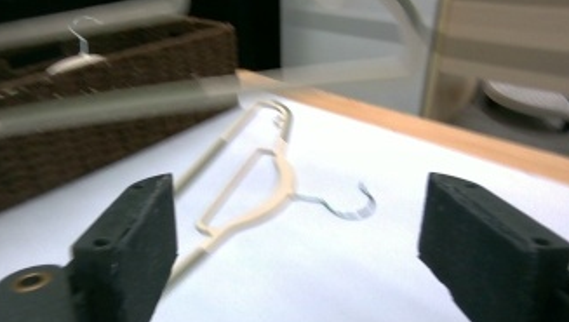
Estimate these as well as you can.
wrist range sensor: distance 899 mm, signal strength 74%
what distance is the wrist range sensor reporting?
the wrist range sensor is reporting 899 mm.
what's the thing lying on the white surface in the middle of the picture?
it's a pale plastic clothes hanger with a metal hook.
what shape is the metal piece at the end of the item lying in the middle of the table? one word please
hooked
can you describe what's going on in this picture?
a pale plastic clothes hanger lies on a white surface, with a brown woven basket at the upper left that has another hanger's hook sticking up from it. a blurry pale frame stretches across the top of the view, close to the camera. the dark gripper fingers are open at the left and right edges.
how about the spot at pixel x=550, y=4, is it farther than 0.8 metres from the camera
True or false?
true
